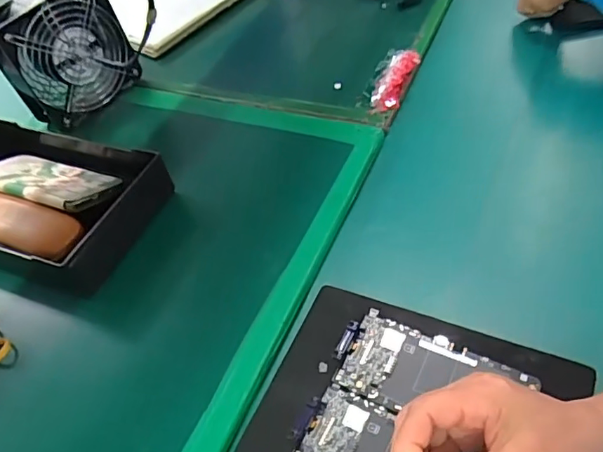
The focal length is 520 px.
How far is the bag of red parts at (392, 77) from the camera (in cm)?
69.4
